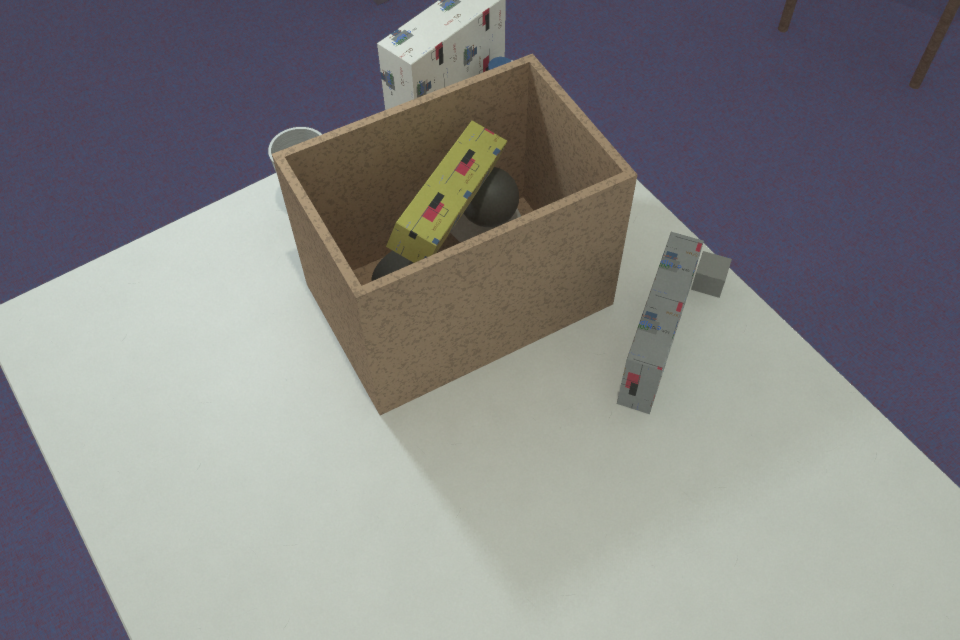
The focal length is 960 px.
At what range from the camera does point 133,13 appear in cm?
270.3

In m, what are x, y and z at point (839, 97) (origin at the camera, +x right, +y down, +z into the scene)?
(0.935, -0.579, 2.490)

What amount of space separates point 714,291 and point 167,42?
2.034 metres

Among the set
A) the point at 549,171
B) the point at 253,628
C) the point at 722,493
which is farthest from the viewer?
the point at 549,171

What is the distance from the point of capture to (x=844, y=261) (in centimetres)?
219.2

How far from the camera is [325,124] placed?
8.044 ft

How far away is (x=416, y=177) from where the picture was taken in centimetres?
106.9

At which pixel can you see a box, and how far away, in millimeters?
(659, 323), 984 millimeters

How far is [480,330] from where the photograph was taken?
1.003m

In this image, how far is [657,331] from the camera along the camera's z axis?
3.209 ft

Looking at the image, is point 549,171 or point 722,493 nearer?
point 722,493

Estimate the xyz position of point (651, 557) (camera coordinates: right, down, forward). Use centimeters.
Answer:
(16.9, 23.4, 94.2)

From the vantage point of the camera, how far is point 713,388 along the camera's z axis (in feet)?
3.436

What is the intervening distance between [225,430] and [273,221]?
29.0 centimetres

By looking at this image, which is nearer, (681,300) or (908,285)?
(681,300)

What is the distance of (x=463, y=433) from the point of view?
101.9 centimetres

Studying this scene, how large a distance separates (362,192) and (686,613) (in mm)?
545

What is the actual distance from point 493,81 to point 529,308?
24.4 cm
